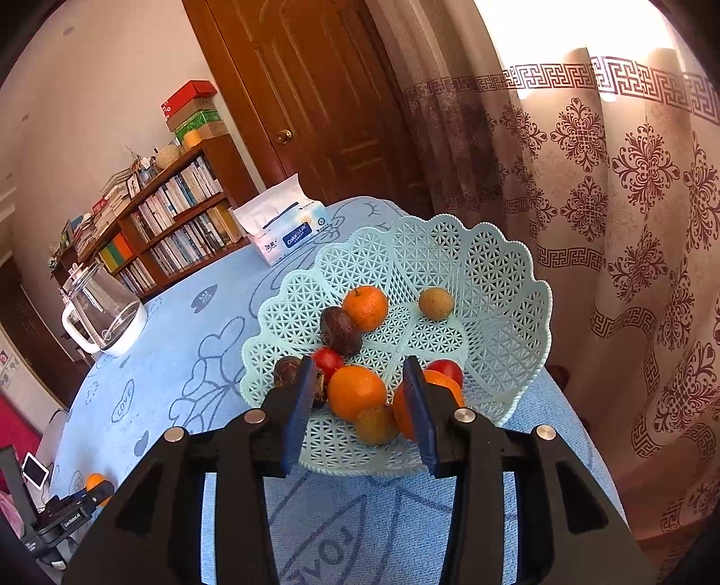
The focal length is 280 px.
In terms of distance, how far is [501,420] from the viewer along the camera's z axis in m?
0.093

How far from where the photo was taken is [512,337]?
0.153 metres

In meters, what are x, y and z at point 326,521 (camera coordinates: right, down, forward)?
(-0.019, 0.137, 0.126)

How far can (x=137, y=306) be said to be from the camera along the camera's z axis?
1.544 ft

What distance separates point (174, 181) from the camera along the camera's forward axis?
1.091m

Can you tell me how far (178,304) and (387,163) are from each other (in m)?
1.083

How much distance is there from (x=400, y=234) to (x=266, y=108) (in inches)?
48.67

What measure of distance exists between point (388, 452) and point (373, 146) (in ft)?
4.205

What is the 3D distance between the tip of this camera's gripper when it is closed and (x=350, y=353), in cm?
8.2

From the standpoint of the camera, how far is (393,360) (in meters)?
0.206

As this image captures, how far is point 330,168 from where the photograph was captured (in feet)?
4.025

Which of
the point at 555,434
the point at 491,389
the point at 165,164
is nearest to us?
the point at 555,434

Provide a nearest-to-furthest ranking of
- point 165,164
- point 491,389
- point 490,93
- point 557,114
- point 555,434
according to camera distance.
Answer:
1. point 555,434
2. point 491,389
3. point 557,114
4. point 490,93
5. point 165,164

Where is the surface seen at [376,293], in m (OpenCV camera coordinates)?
(0.016, -0.001, 0.226)

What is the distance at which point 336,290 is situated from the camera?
0.262 m

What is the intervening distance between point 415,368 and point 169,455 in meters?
0.093

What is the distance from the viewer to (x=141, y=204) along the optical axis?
1.154 metres

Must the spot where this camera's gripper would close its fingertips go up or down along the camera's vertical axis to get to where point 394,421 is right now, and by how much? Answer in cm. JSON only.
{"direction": "down", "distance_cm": 3.2}

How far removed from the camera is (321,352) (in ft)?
0.665

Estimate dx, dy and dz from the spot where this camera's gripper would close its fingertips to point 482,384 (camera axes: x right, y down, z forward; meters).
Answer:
(0.075, 0.018, 0.022)

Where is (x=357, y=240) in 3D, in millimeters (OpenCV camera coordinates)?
(0, -52, 264)

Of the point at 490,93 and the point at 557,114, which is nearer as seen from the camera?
the point at 557,114

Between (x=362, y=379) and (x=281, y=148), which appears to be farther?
(x=281, y=148)

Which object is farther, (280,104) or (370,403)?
(280,104)

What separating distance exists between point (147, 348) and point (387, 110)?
4.074 feet

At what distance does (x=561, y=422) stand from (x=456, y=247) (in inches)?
6.38

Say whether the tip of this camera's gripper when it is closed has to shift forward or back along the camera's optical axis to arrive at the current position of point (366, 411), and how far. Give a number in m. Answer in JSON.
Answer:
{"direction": "forward", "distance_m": 0.019}
